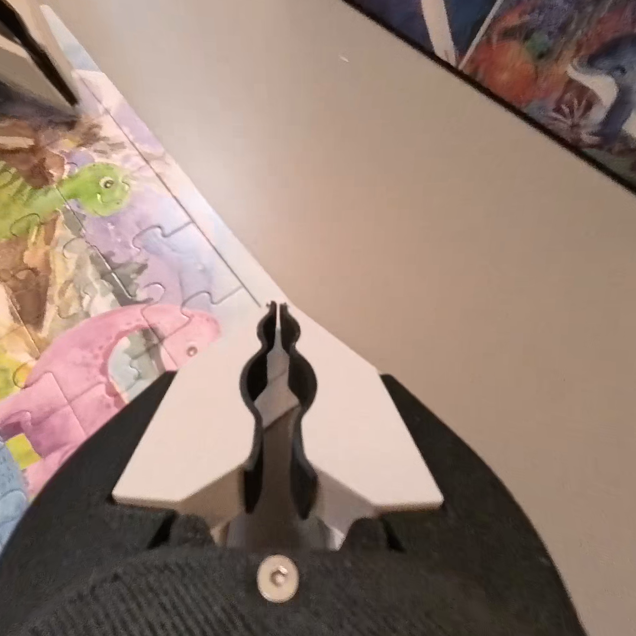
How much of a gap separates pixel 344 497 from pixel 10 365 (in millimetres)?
165

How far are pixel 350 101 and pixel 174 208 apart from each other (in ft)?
0.392

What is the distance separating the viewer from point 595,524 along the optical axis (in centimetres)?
14.6

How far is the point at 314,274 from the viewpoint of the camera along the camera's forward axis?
173 millimetres

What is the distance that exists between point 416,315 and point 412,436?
0.099 m

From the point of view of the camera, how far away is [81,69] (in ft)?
0.672

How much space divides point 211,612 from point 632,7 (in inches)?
10.27

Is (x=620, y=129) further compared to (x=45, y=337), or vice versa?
(x=620, y=129)

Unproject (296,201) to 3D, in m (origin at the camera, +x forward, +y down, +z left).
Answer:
(0.186, -0.060, 0.013)

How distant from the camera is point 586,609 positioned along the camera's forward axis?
0.135 m

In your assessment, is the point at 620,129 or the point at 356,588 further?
the point at 620,129

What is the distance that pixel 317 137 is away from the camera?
20.2cm

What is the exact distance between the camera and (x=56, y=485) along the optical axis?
2.33 inches

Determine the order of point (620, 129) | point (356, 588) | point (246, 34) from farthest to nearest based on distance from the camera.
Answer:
point (246, 34) > point (620, 129) > point (356, 588)

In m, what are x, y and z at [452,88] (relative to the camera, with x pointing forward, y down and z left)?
(0.221, -0.132, -0.075)

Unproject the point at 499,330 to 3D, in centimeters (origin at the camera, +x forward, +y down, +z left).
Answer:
(17.1, 0.7, -8.2)

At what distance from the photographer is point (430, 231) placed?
0.613 ft

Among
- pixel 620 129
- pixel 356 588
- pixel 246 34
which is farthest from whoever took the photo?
pixel 246 34

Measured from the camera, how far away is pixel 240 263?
0.563 ft

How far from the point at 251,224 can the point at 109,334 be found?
0.088 meters

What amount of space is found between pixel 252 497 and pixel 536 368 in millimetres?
145

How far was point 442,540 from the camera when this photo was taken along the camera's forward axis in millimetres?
59
